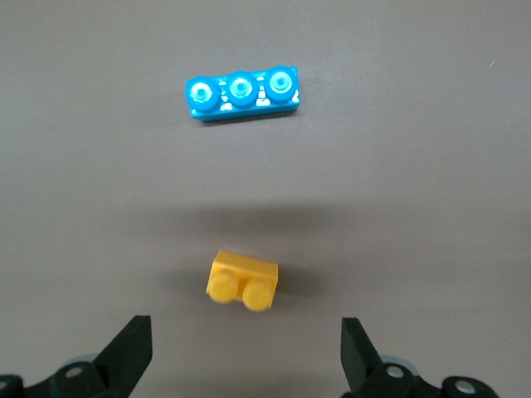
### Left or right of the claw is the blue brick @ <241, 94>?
My answer: left.

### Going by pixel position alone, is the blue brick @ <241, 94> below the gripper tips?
No.

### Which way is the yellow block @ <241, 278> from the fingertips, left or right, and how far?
Estimate: 1.5 centimetres left.

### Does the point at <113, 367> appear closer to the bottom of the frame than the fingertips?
Yes.

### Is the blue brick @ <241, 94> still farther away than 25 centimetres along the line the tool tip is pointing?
no

